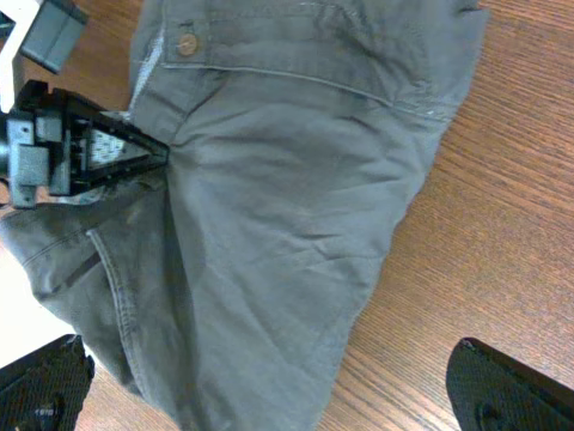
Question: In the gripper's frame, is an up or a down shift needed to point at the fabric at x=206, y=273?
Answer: down

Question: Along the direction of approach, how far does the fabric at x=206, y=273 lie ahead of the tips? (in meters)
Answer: 0.176

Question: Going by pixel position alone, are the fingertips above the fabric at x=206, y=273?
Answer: no

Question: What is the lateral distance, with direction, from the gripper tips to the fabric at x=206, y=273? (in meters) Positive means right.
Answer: -0.048

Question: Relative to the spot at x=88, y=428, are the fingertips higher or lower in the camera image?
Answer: higher

